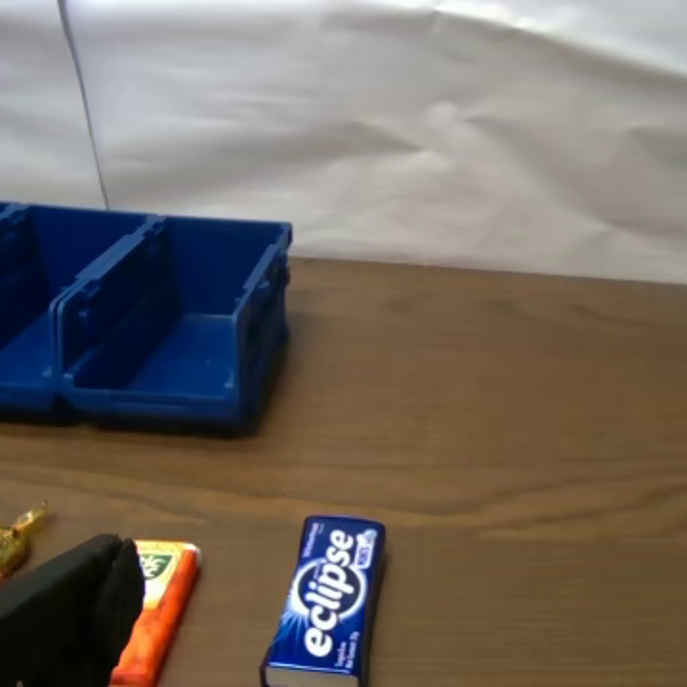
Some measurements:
Q1. How far are the pincers' tips from the blue pack near 319,645? Answer in millimeters. No need to be exact.
A1. About 165 millimetres straight-line.

